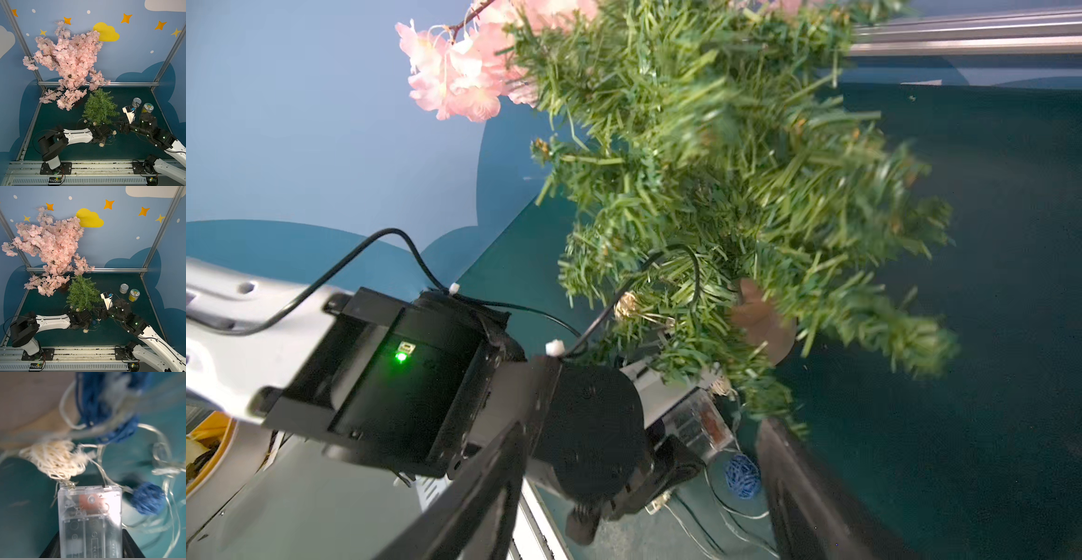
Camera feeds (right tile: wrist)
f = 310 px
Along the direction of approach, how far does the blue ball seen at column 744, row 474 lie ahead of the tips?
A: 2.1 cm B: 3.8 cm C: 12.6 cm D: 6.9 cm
C

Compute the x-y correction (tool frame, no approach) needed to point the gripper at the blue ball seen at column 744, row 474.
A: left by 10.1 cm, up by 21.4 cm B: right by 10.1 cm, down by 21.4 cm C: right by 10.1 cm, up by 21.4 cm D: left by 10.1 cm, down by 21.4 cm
B

